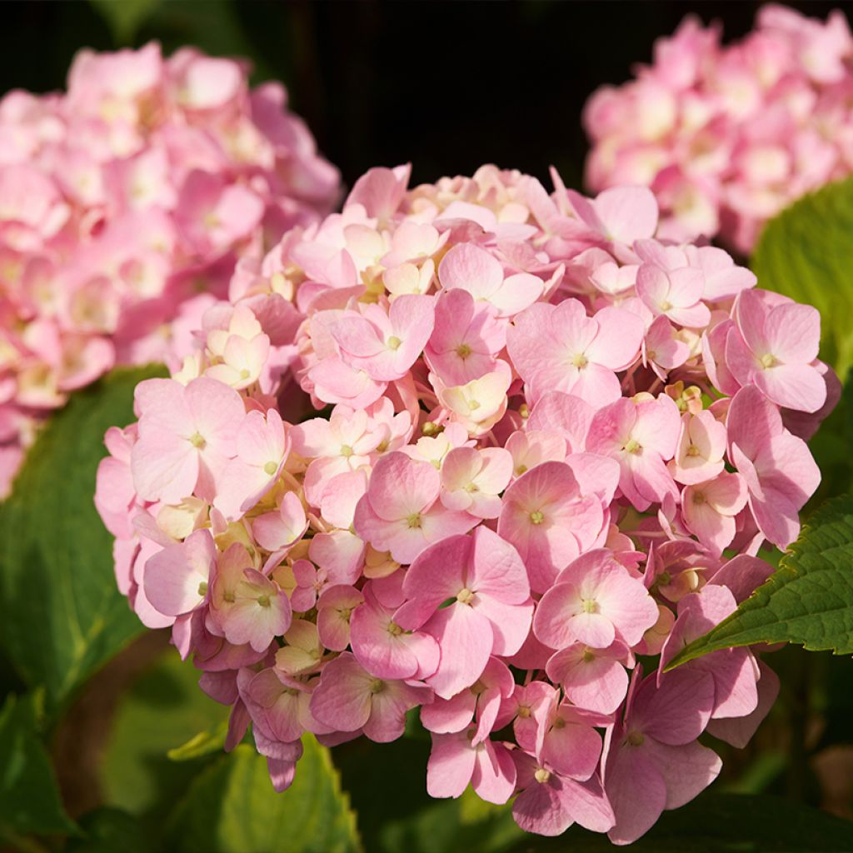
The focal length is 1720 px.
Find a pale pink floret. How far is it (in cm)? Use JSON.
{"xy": [659, 751], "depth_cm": 37.8}
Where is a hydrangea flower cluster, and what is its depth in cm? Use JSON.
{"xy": [475, 494], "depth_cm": 36.3}
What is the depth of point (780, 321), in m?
0.40
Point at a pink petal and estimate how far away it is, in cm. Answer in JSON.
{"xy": [459, 647], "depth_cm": 36.1}
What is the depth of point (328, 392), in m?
0.39
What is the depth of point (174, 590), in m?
0.38
